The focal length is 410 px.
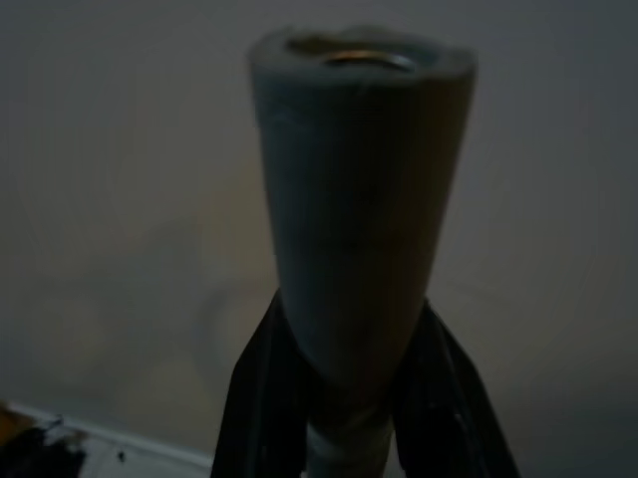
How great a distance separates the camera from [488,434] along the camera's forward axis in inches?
2.47

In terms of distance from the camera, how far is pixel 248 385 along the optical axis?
0.063m

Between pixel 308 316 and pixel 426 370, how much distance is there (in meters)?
0.021

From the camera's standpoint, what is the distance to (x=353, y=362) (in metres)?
0.067

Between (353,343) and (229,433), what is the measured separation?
0.023m

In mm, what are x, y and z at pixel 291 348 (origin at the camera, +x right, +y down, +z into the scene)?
(-5, 18, 67)

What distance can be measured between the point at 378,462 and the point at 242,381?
0.147 ft

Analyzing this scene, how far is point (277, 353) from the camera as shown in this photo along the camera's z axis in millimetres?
65

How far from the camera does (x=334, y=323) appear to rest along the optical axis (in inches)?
2.45

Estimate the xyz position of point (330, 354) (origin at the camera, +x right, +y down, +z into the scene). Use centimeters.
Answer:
(0.1, 1.9, 6.6)

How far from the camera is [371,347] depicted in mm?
65

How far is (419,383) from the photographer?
6.5cm

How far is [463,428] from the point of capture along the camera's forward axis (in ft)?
0.205

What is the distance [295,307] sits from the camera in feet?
0.213

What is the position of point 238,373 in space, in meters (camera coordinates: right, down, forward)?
(-0.013, 0.022, 0.065)
